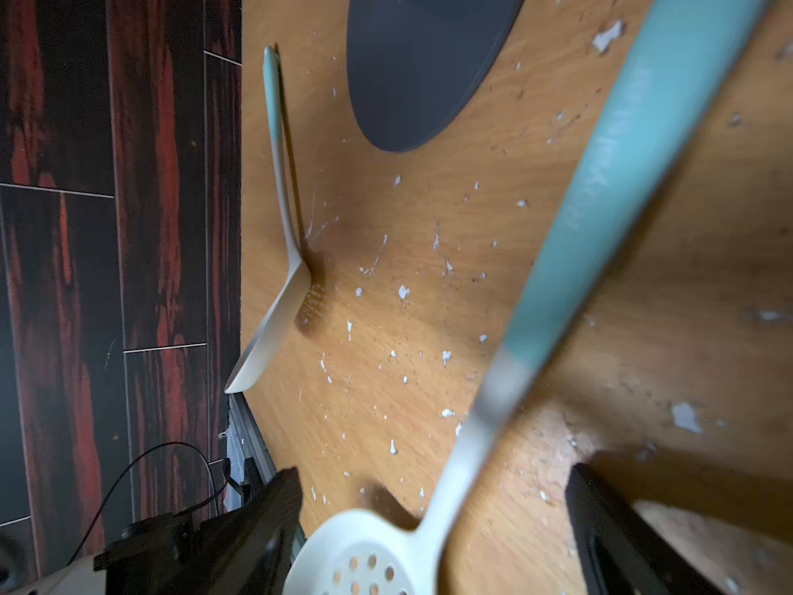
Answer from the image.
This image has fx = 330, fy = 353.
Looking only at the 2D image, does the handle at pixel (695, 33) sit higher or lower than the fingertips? Higher
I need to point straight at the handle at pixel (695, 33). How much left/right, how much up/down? Right 5.3 cm, then up 10.2 cm
